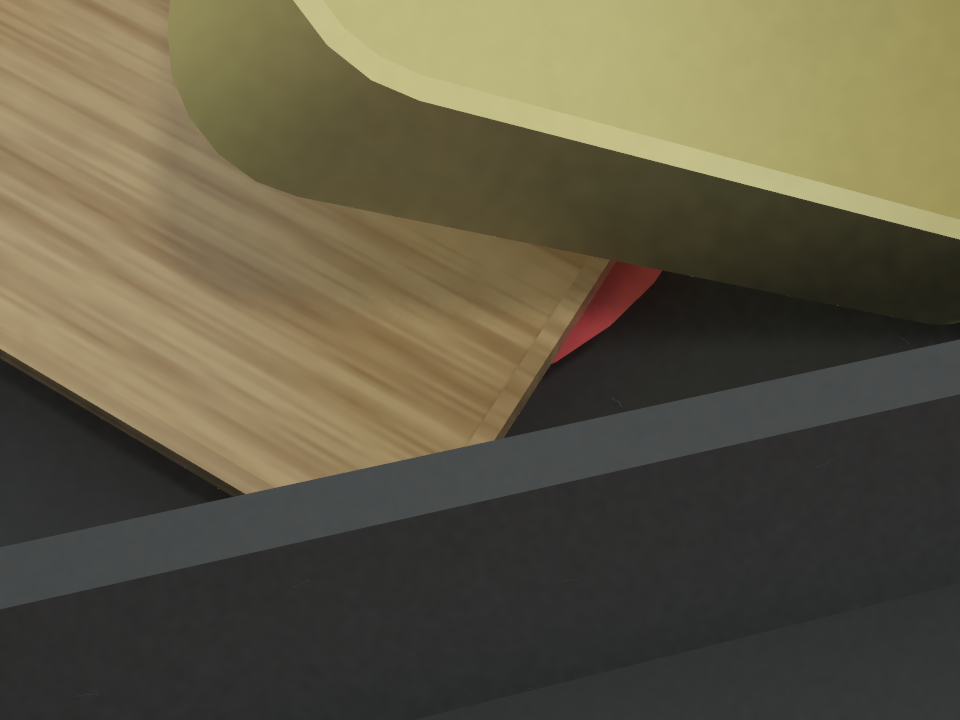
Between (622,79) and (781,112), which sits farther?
(781,112)

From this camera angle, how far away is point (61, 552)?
20.3 cm

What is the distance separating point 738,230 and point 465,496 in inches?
5.70

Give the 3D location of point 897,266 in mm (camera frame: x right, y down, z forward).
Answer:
(121, -27, 352)

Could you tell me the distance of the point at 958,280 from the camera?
0.365 metres

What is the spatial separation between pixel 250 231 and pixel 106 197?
0.050 m

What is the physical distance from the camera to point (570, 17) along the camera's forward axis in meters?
0.355

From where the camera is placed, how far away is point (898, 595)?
1.242 ft

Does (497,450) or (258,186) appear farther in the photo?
(258,186)

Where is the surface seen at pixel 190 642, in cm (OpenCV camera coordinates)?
(-5.7, 5.6, 24.0)

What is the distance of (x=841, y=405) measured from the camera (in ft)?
0.730

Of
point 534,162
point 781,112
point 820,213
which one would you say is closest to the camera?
point 534,162

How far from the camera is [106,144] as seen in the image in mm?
412

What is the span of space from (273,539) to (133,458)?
7.86 inches

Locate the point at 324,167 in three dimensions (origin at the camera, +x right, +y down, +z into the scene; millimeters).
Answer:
(-36, -45, 284)

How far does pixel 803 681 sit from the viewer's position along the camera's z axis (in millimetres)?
369

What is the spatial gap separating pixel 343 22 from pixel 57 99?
0.152 meters

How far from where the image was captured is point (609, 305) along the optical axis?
0.396 metres

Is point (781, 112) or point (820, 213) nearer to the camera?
point (820, 213)

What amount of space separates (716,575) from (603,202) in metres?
0.096

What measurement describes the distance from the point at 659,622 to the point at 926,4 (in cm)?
25.8

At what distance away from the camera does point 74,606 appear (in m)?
0.206

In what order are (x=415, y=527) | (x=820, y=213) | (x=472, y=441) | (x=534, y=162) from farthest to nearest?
(x=472, y=441) → (x=820, y=213) → (x=534, y=162) → (x=415, y=527)
